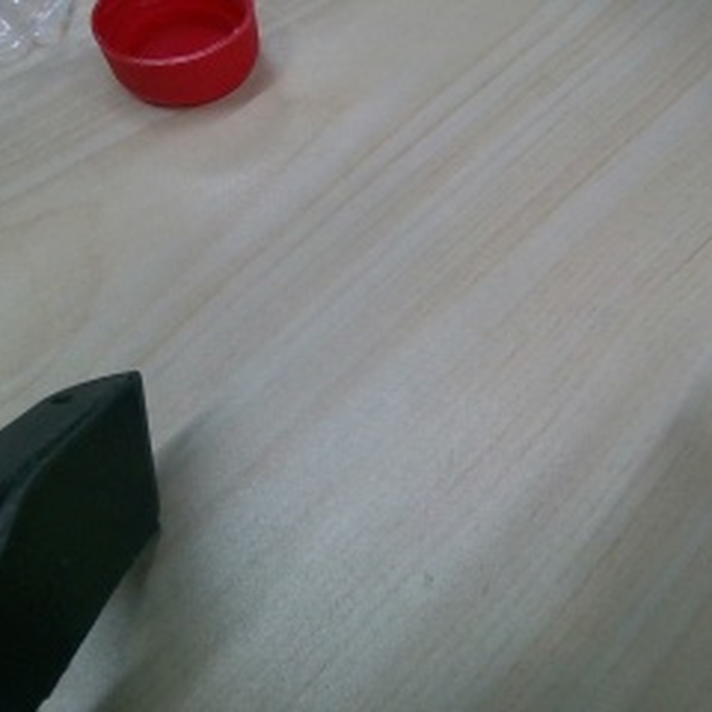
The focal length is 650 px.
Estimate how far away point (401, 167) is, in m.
0.127
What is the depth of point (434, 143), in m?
0.130
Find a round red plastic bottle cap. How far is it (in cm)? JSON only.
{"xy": [200, 66], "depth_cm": 12.7}
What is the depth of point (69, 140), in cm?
13.1
